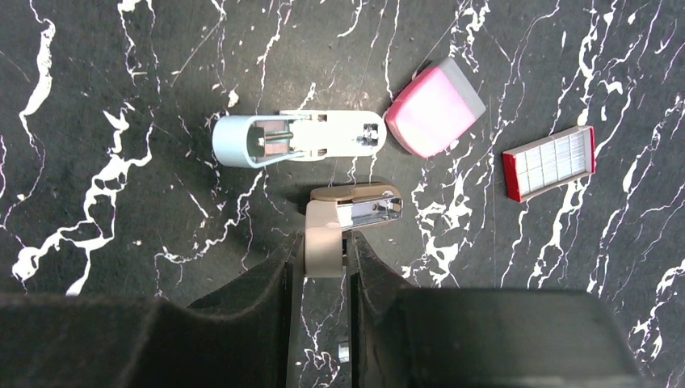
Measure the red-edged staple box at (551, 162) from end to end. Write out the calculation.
Actual span ≈ 7.2 cm
Edges: (505, 179), (594, 148)
Apparent span = √((594 − 505)² + (179 − 148)²) = 94 px
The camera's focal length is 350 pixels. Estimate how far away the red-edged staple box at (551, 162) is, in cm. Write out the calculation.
Distance = focal length × actual span ÷ apparent span = 350 × 7.2 ÷ 94 = 26.8 cm
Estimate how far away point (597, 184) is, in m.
0.281
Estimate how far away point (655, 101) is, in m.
0.276
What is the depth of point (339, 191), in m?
0.202
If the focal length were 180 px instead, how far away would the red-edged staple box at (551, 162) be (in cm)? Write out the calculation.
Distance = focal length × actual span ÷ apparent span = 180 × 7.2 ÷ 94 = 13.8 cm
